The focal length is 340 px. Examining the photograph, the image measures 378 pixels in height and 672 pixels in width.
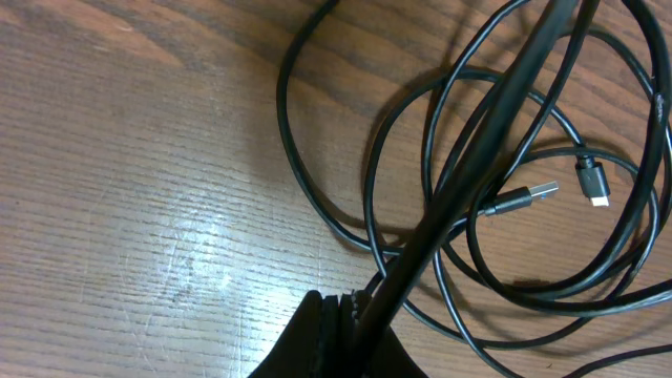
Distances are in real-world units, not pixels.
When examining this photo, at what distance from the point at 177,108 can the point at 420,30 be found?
0.393 feet

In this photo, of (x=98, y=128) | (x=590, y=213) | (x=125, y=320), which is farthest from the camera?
(x=590, y=213)

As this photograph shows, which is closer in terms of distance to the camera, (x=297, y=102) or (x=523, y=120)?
(x=297, y=102)

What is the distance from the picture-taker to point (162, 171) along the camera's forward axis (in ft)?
0.520

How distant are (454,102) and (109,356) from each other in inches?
8.70

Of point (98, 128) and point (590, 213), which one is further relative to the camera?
point (590, 213)

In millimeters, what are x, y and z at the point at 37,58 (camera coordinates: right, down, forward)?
(-125, -55, 140)

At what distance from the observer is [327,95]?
0.164 metres

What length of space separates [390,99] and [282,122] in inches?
2.13

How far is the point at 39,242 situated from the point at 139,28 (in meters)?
0.108

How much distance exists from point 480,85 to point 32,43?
0.203 meters

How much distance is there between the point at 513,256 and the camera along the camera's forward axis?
8.00 inches

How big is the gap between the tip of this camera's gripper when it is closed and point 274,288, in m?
0.094

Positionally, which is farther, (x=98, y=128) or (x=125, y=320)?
(x=125, y=320)

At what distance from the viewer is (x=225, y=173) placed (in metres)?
0.164

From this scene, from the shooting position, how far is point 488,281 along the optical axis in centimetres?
19.0

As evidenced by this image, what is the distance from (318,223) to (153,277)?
0.086 m

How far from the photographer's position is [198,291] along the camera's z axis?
0.174 metres

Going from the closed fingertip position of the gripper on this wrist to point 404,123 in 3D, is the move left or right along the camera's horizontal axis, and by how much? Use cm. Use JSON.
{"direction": "right", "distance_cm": 3.5}

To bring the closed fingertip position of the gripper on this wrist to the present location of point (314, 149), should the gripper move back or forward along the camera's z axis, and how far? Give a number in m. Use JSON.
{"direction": "forward", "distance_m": 0.073}

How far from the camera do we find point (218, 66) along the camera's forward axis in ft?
0.502

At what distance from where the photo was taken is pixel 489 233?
0.197 m

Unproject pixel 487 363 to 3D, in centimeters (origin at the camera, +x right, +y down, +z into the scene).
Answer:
(9.0, 10.5, 20.4)

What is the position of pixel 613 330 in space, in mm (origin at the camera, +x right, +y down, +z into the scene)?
(188, 96, 231)

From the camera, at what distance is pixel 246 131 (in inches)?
6.35

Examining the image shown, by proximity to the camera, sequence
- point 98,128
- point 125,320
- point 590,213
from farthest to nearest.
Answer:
point 590,213
point 125,320
point 98,128

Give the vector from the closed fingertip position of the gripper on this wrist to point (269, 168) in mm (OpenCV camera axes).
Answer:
(-33, -44, 72)
